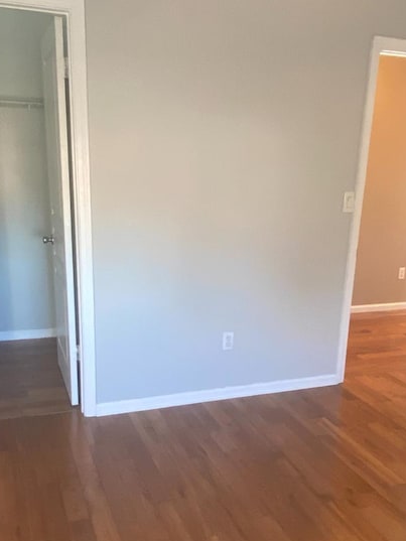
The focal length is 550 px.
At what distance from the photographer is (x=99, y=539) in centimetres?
215

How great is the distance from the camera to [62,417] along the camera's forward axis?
3.16 metres

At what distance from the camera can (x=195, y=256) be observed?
10.5 ft

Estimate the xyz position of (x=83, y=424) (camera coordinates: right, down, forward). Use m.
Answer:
(-0.68, 0.88, 3.08)

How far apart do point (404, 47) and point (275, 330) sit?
6.00 feet

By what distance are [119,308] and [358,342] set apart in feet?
7.63

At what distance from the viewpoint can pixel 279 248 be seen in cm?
335

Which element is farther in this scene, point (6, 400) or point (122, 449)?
point (6, 400)

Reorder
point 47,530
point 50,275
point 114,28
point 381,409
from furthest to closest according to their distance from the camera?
point 50,275 → point 381,409 → point 114,28 → point 47,530

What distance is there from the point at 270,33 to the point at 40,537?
8.90 feet

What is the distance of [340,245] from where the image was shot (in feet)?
11.4

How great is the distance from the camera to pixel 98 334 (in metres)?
3.10

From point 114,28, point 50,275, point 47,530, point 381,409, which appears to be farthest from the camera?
point 50,275

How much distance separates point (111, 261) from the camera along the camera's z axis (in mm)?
3043

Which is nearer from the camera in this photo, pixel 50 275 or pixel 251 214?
pixel 251 214

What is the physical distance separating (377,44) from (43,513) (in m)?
3.02

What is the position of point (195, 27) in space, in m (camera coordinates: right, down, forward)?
(-0.03, -1.24, 2.95)

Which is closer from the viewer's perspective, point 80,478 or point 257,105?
point 80,478

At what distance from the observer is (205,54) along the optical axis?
299 centimetres

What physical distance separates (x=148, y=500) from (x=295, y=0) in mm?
2667

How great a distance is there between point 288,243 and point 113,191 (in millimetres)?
1095

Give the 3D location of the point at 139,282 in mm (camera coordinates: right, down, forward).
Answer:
(-356, 73, 3121)

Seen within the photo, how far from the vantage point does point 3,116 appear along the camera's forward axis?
4.27 meters
